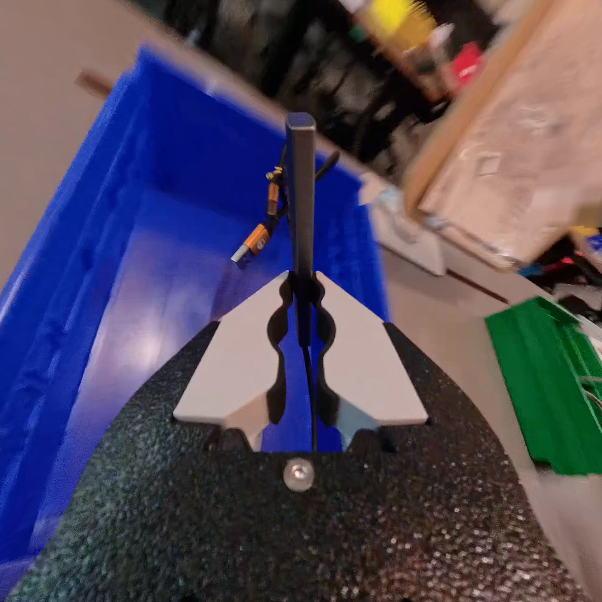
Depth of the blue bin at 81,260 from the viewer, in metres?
0.138 m.
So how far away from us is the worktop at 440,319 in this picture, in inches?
17.7 in.
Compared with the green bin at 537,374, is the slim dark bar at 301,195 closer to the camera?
Yes.
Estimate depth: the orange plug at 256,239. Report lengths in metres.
0.158 m.
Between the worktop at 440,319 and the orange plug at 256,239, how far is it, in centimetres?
40.7 cm.
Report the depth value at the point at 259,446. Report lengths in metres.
0.208 m.
